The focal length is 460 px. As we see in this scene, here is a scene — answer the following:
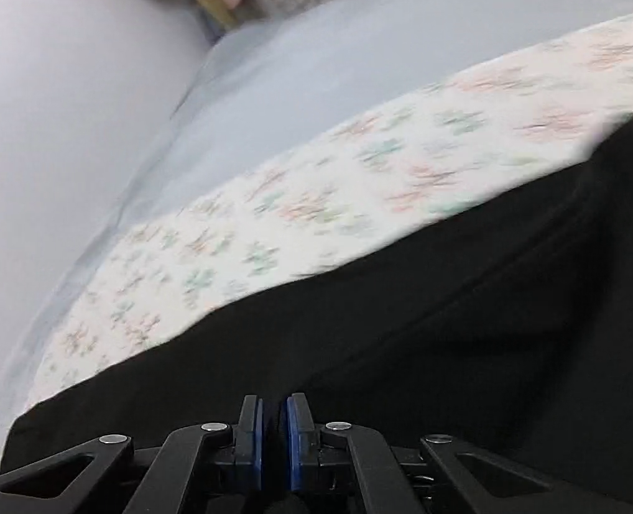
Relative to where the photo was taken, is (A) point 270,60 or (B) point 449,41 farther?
(A) point 270,60

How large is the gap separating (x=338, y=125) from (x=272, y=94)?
0.965 ft

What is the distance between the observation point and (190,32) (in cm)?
198.9

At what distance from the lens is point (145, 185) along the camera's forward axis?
860 millimetres

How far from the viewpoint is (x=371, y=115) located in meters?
0.505

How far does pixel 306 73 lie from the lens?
750mm

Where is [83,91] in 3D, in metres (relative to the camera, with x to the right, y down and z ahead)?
(-0.819, -0.614, 1.448)

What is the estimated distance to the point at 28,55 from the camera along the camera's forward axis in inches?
50.36

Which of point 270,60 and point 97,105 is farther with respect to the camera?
point 97,105

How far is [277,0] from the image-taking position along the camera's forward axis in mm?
1908

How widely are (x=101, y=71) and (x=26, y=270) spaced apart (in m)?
0.835

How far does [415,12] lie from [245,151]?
367 millimetres

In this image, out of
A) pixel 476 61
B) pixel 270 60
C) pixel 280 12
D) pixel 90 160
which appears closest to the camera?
pixel 476 61

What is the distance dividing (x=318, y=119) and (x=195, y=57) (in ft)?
5.500

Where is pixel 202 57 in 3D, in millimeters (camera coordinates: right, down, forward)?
(-518, -952, 2015)

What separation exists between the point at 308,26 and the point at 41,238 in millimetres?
962

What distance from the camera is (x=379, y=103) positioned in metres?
0.514

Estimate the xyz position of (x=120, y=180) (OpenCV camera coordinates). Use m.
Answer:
(-0.678, -0.277, 1.514)

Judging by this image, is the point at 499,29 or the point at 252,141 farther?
the point at 252,141

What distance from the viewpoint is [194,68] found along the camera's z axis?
76.71 inches

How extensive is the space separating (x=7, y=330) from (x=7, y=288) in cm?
11.9

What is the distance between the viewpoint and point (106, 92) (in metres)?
1.530

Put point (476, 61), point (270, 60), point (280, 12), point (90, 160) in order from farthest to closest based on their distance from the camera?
point (280, 12)
point (90, 160)
point (270, 60)
point (476, 61)
